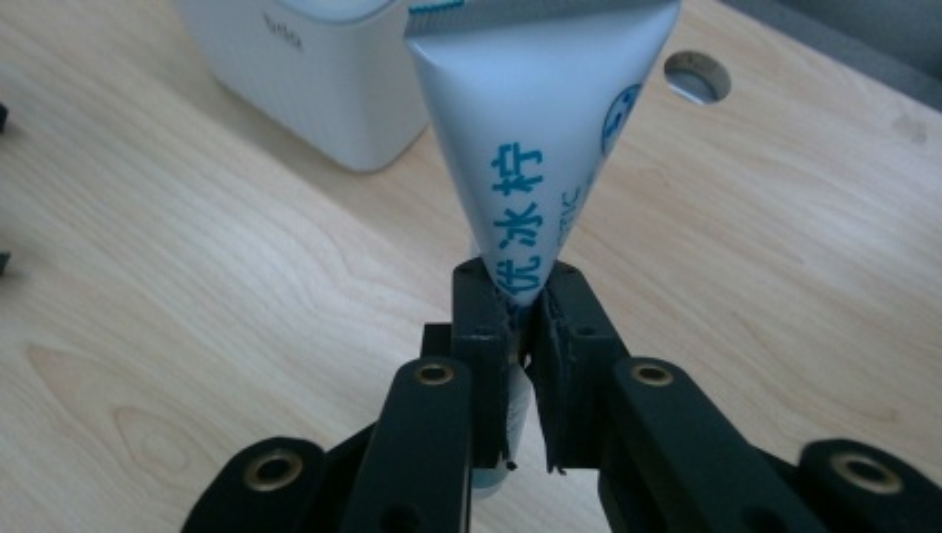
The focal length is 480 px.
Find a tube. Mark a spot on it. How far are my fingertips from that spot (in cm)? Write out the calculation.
Where the fingertips would meet: pixel (508, 294), depth ≈ 11.2 cm
Tube: pixel (545, 134), depth ≈ 6.5 cm
Forward = object depth − fingertip depth = 6.5 − 11.2 = -4.7 cm
Right of the fingertips ≈ 0.1 cm
Down from the fingertips ≈ -2.4 cm
Total distance = √(forward² + right² + down²) = √((-4.7)² + 0.1² + (-2.4)²) = 5.3 cm
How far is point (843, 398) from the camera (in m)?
0.260
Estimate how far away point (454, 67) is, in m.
0.061
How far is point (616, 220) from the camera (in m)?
0.291
